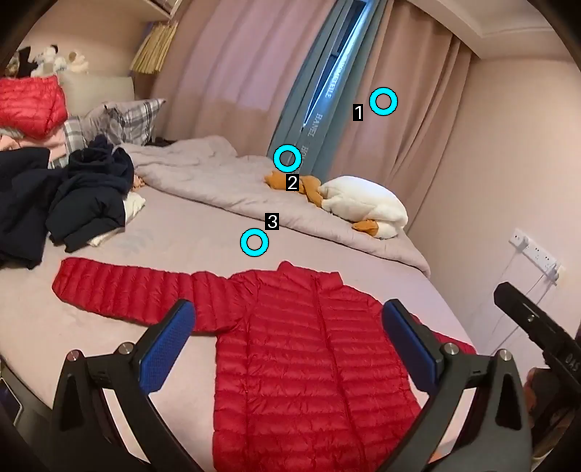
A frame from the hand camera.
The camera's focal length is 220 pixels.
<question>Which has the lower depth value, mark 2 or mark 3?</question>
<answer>mark 3</answer>
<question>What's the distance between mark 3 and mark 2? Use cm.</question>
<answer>96.6 cm</answer>
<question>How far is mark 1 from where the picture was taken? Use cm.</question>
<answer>126.9 cm</answer>
